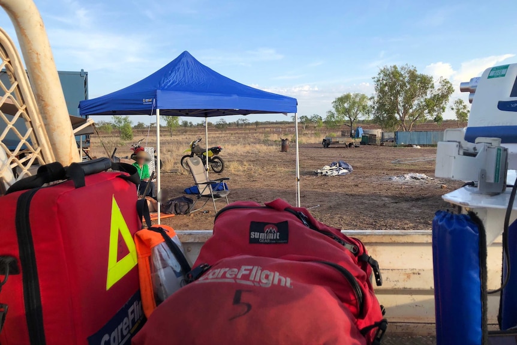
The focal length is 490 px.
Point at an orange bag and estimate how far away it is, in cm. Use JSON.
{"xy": [159, 264], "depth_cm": 111.0}
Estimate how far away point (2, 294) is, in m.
0.854
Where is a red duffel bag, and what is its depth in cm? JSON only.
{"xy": [282, 236], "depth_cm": 103.9}
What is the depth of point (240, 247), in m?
1.062
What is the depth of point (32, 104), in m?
1.237
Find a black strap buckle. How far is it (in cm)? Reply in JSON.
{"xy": [373, 267], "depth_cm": 111.7}
